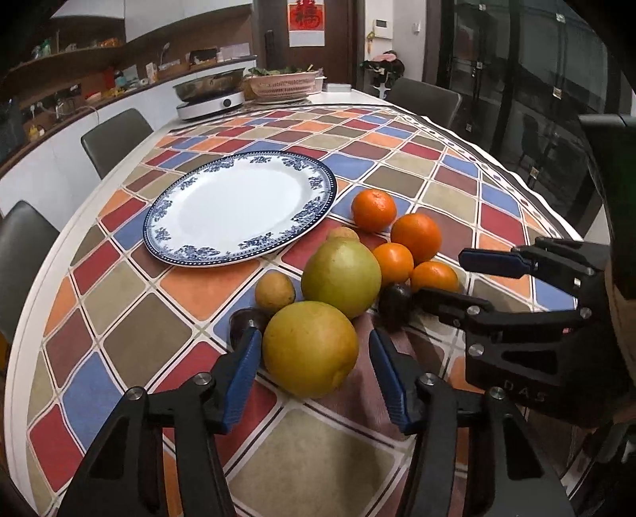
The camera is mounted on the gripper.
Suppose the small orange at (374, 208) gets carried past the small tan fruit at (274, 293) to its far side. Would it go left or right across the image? left
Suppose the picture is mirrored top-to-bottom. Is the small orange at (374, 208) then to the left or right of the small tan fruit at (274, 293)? right
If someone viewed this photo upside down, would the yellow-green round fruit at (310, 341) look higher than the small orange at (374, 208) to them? yes
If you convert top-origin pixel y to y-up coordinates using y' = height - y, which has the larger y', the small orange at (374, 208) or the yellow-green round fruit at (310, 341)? the small orange
